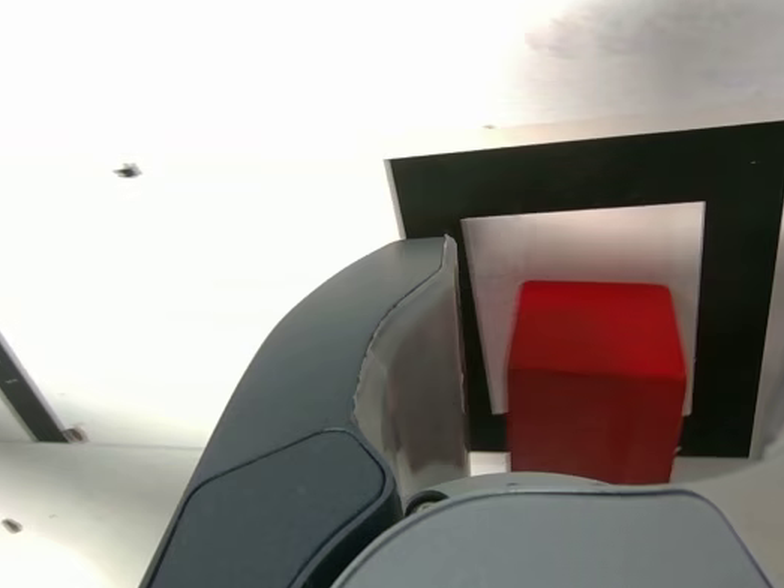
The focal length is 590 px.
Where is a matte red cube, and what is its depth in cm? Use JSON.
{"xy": [597, 371], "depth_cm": 13.0}
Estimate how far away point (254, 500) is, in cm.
6.8
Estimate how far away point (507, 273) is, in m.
0.17
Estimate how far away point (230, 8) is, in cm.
14.2
